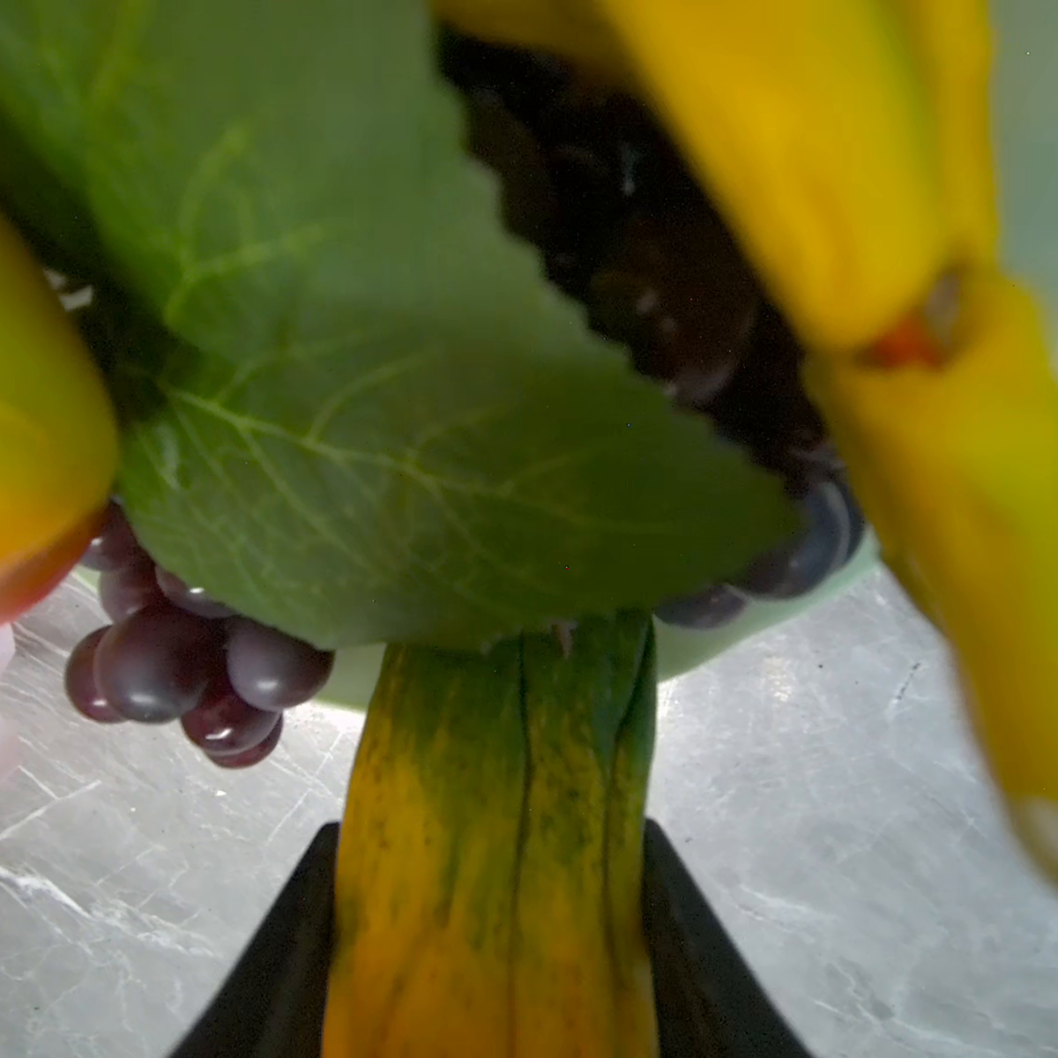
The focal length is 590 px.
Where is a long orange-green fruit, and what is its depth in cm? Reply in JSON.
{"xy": [490, 945], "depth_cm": 6.5}
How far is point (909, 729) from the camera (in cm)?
18.2
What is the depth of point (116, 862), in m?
0.226
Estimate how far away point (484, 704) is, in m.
0.078
